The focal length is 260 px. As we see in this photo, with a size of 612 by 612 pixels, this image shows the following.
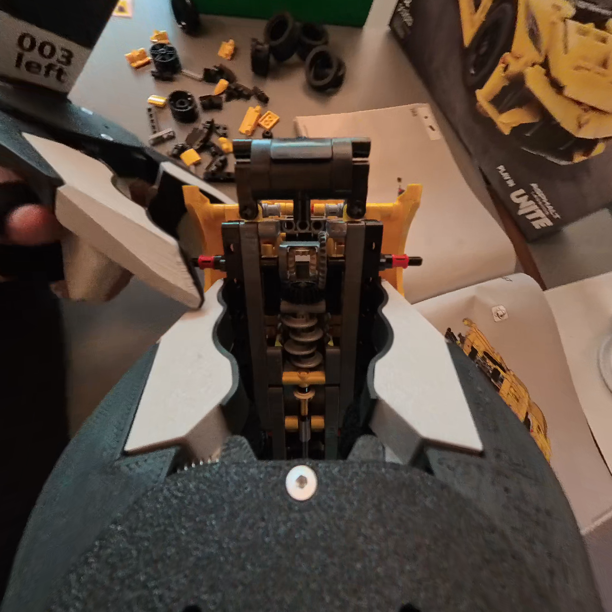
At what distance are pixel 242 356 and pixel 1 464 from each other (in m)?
0.214

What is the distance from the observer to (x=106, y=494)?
0.169 ft

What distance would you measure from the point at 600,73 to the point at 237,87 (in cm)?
36.0

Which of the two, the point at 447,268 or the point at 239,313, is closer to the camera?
the point at 239,313

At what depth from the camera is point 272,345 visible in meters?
0.135

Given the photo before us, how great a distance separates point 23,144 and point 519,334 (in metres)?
0.388

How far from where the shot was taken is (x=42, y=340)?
0.215m

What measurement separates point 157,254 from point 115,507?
7.9 cm

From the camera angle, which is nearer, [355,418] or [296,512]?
[296,512]

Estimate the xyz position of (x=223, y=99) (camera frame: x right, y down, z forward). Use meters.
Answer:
(-0.102, -0.254, 0.316)

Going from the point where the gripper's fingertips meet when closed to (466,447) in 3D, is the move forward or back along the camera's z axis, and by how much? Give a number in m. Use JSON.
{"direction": "back", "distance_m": 0.093}

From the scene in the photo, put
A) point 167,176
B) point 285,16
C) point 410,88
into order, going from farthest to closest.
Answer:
point 410,88, point 285,16, point 167,176

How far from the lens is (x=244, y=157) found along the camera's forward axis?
10.6cm

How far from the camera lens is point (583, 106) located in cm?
24.2

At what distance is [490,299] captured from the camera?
27.2cm

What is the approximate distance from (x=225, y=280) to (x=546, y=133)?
370 mm

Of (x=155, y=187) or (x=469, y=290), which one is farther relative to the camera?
(x=469, y=290)

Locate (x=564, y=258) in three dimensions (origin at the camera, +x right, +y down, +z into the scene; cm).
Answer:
(33.3, -6.1, 33.0)

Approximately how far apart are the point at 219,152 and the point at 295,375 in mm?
281

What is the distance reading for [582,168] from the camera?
0.845 ft

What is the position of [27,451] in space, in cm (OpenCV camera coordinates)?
(-20.7, 10.9, 19.1)

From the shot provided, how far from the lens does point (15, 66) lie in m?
0.130

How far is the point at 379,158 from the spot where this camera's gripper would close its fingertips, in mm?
258

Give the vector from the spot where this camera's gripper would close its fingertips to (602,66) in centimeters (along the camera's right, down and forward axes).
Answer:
(26.0, -19.4, 7.2)

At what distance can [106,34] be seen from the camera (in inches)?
12.39

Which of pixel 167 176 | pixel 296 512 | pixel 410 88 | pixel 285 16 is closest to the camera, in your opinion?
pixel 296 512

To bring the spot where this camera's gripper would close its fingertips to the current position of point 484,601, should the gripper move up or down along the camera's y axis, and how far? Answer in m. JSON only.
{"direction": "down", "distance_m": 0.058}
